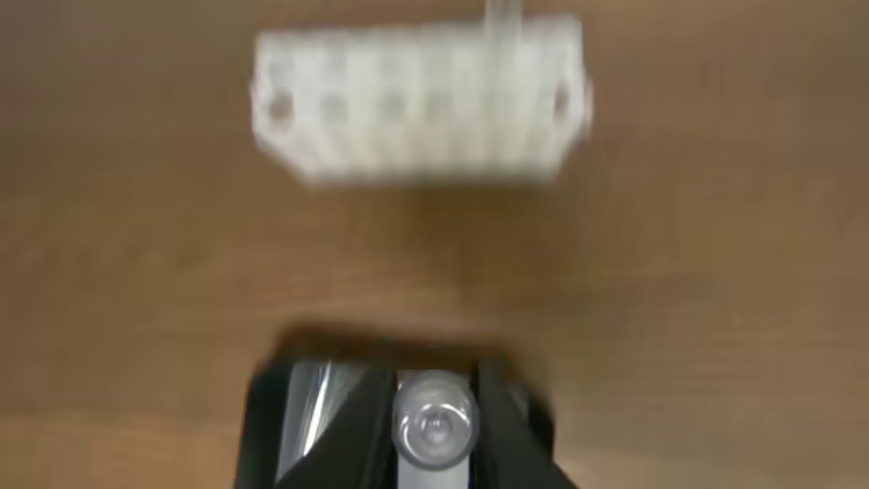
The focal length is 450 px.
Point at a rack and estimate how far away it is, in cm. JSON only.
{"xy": [422, 101], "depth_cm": 23.9}
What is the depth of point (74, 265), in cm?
33.5
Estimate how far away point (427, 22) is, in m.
0.34
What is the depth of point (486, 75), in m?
0.24
